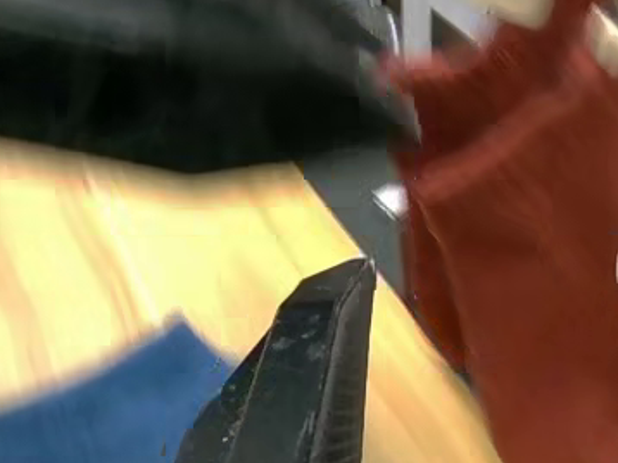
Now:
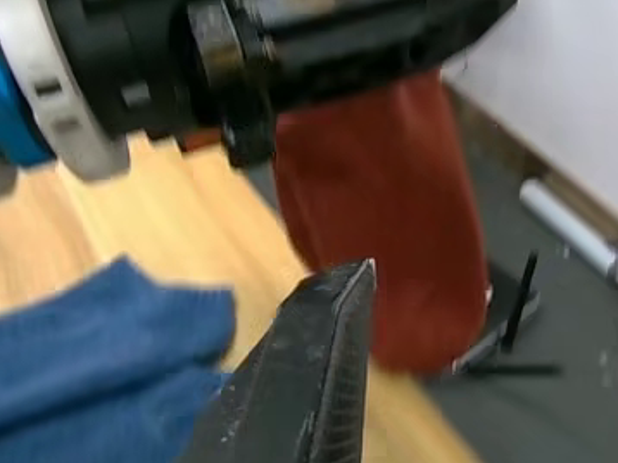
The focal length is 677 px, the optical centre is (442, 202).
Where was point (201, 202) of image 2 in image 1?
[268, 236]
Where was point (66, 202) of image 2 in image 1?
[103, 230]
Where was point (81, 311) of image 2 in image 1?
[125, 400]
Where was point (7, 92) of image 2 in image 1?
moved
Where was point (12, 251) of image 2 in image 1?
[36, 296]
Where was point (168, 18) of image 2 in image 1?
moved
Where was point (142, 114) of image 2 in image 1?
moved
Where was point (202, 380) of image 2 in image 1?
out of view
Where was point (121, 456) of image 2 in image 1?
out of view
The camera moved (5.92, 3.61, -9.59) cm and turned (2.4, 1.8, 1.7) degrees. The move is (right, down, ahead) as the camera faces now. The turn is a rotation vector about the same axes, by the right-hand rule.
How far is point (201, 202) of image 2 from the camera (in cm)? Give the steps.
Match in image 1: (268, 236)
Lens distortion: small
Corrected for the turn = (268, 236) rotated by (-2.4, -1.8, -1.7) degrees = (246, 270)
Parallax in y = 270 − 202 = 68 px
Pixels from centre = 270 − 202 = 68 px
Depth = (focal length × move down − pixels from centre × move ahead) ÷ parallax = (677 × 3.61 − 68 × (-9.59)) ÷ 68 = (2443.97 − (-652.12)) ÷ 68 = 3096.09 ÷ 68 = 45.5 cm
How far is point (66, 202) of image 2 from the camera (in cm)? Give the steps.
Match in image 1: (103, 230)
Lens distortion: small
Corrected for the turn = (103, 230) rotated by (-2.4, -1.8, -1.7) degrees = (76, 270)
Parallax in y = 270 − 202 = 68 px
Pixels from centre = 270 − 202 = 68 px
Depth = (focal length × move down − pixels from centre × move ahead) ÷ parallax = (677 × 3.61 − 68 × (-9.59)) ÷ 68 = (2443.97 − (-652.12)) ÷ 68 = 3096.09 ÷ 68 = 45.5 cm
